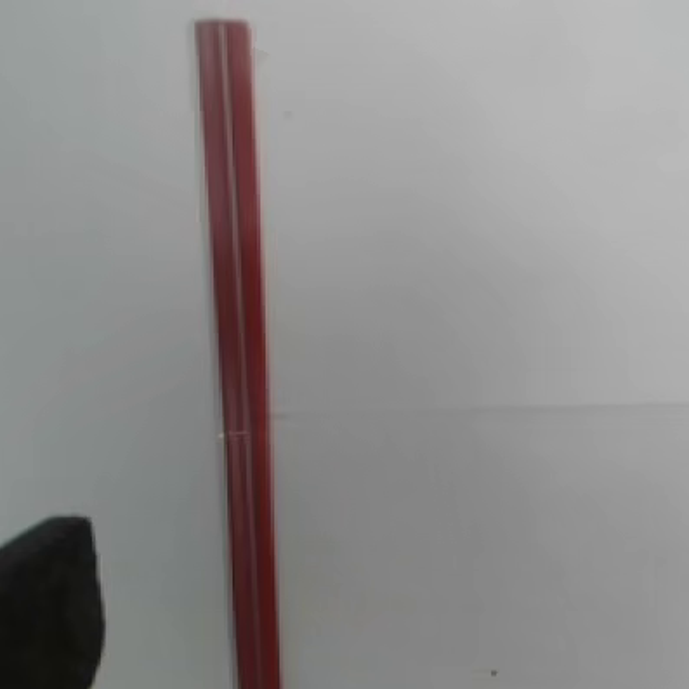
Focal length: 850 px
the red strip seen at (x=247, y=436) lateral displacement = left 42 mm
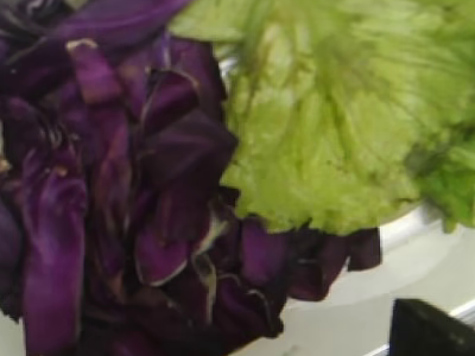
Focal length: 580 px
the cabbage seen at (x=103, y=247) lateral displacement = left 17 mm
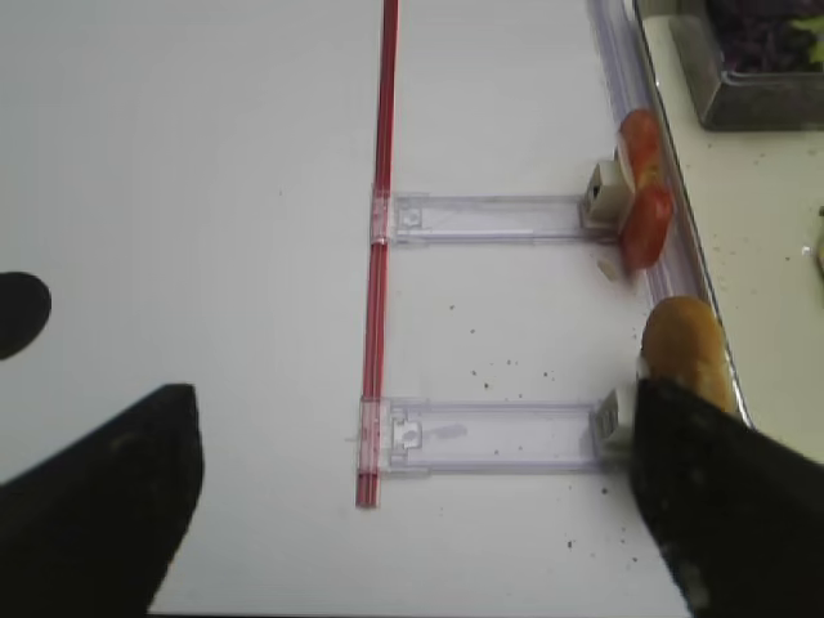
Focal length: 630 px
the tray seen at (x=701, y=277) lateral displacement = right 166 mm
